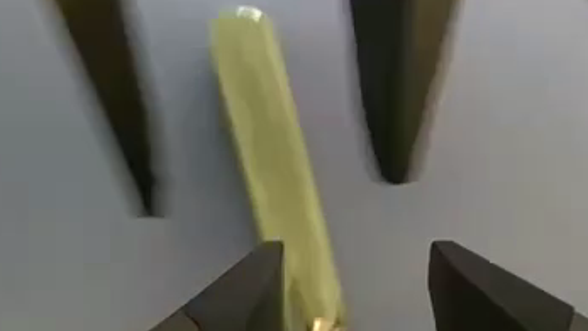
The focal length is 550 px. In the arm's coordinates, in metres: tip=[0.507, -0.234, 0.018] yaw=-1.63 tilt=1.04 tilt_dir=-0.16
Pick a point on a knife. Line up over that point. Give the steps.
Knife: at (268, 162)
Where the gripper would land: (340, 293)
Offset right in the image ≈ -0.018 m
Offset up in the image ≈ 0.030 m
Image right, in the arm's axes = (cos(yaw), sin(yaw)) = (cos(-1.63), sin(-1.63)) = (-0.059, -0.998)
Image up, in the arm's axes = (-sin(yaw), cos(yaw)) = (0.998, -0.059)
Move = offset right × image right + offset up × image up = -0.018 × (-0.059, -0.998) + 0.030 × (0.998, -0.059) = (0.031, 0.016) m
Target = tip + move = (0.507, -0.234) + (0.031, 0.016) = (0.538, -0.218) m
Distance to move = √(0.031² + 0.016²) = 0.035 m
Already lined up (within 0.02 m)? 0.035 ≥ 0.02, so no
